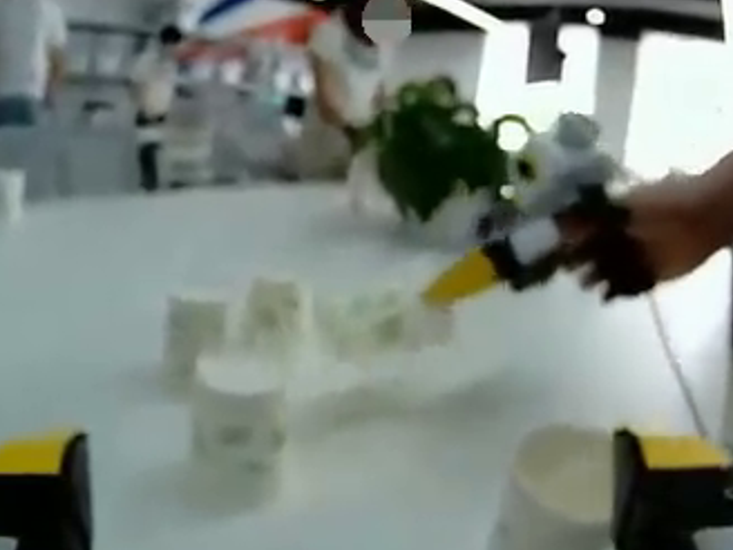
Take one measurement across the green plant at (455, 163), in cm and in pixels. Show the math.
Physical size ≈ 25.5 cm
Opposite edges: (377, 119), (498, 187)
Size in the image = √((498 − 377)² + (187 − 119)²) = 139 px
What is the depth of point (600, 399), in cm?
39.8
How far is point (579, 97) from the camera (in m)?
4.907
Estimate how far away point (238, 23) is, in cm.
531.8
